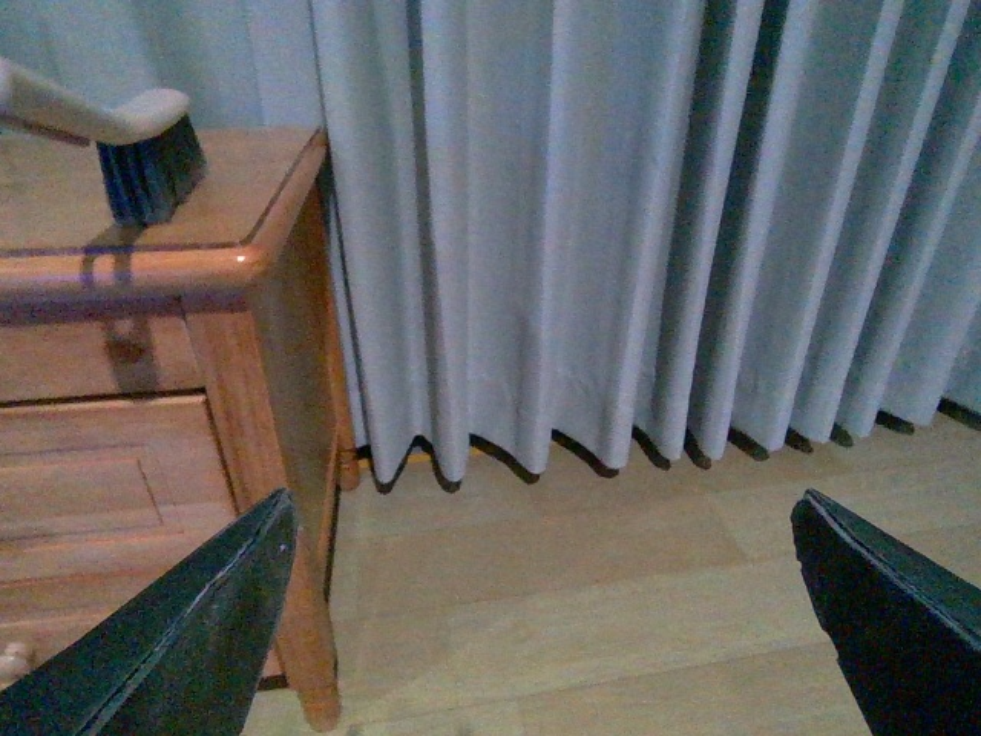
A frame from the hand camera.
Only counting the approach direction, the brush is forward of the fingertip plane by 13.7 inches.
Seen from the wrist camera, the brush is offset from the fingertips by 9.3 inches to the left.
